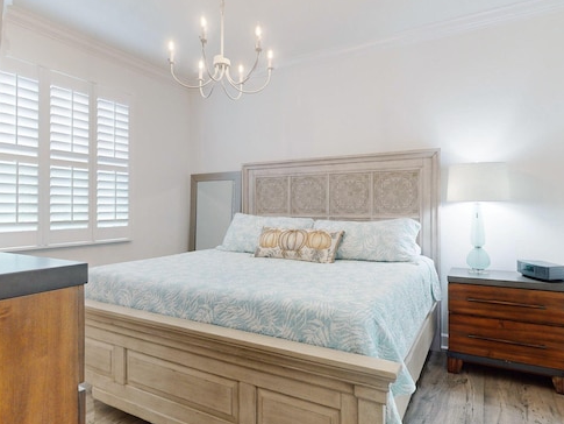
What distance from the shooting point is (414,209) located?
3.19 metres

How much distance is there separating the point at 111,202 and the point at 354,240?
2.49 metres

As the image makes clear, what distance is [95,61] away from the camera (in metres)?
3.54

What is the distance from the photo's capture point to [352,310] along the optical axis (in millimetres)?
1499

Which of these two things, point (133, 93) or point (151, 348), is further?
point (133, 93)

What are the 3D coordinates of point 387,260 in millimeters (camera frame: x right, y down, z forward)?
(810, 367, 2706)

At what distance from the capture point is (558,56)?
2.71m

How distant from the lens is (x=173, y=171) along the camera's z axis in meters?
4.46

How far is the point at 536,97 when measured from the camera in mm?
2783

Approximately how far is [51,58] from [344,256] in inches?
121

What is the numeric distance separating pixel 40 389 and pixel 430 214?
3.08 meters

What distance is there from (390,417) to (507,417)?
4.00 ft

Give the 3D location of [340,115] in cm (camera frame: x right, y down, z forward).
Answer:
(60, -99, 364)

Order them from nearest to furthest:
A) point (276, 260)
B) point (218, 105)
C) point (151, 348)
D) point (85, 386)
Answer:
1. point (85, 386)
2. point (151, 348)
3. point (276, 260)
4. point (218, 105)

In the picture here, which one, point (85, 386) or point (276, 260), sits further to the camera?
point (276, 260)

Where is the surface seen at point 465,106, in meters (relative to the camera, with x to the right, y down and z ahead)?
(1.60, -0.92, 3.04)

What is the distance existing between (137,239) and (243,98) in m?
2.03

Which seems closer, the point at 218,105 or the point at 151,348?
the point at 151,348

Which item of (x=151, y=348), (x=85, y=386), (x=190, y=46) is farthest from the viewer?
(x=190, y=46)

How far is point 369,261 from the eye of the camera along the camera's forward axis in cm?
275

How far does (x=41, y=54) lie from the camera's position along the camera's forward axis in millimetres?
3100

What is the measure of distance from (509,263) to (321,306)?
2.16m

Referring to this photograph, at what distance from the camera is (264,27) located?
10.4 feet
